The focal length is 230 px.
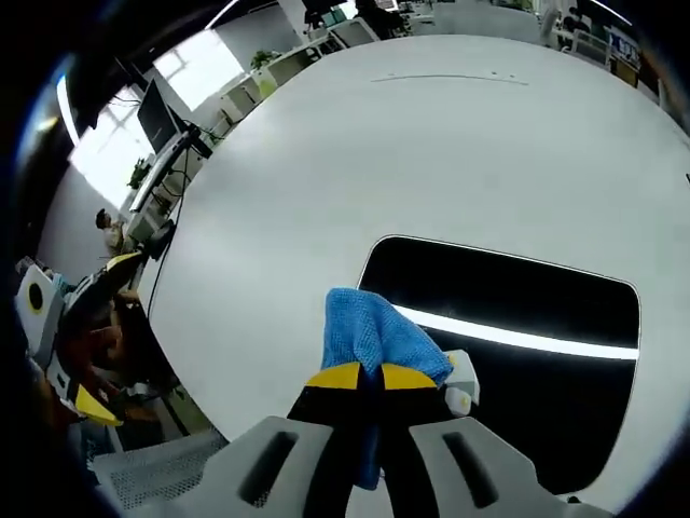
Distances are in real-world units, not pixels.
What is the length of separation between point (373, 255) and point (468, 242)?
0.071 metres

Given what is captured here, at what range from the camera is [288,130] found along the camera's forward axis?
0.351 m

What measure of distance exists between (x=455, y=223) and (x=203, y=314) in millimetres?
279

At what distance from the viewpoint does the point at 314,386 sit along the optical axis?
3.09 inches

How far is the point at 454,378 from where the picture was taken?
0.356 ft

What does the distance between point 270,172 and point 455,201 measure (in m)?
0.255

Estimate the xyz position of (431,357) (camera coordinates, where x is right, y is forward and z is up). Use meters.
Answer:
(0.036, 0.100, -0.047)

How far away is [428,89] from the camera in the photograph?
0.272 meters

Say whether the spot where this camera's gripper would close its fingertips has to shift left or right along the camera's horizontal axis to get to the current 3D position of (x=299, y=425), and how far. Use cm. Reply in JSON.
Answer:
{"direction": "left", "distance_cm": 2.9}

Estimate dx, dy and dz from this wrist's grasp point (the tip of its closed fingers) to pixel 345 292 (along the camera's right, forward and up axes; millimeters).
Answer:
(-18, 4, 37)

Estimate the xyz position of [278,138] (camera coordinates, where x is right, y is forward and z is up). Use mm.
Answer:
(-142, 347, 222)

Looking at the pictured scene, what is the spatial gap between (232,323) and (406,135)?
0.276 metres

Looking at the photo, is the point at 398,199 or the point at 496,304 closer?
the point at 496,304

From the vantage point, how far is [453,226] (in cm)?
15.9

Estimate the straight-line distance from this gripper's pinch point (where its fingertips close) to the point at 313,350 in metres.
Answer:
0.052

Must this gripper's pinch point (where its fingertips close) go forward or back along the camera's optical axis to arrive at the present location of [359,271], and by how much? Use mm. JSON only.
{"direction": "forward", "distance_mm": 42}

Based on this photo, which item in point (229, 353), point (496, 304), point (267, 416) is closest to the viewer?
point (496, 304)

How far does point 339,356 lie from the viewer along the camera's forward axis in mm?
113

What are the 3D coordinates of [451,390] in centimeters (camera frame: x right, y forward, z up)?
(5.3, 10.6, -7.2)

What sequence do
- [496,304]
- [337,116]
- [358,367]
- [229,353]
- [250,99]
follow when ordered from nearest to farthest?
[358,367]
[496,304]
[229,353]
[337,116]
[250,99]

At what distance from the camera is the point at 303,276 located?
7.35 inches

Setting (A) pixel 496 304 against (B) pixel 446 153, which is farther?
(B) pixel 446 153

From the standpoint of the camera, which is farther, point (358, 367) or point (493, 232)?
point (493, 232)

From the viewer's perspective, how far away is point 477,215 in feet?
0.510

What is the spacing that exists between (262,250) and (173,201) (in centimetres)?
373.4

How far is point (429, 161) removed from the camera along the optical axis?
0.197 meters

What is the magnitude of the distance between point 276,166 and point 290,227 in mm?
136
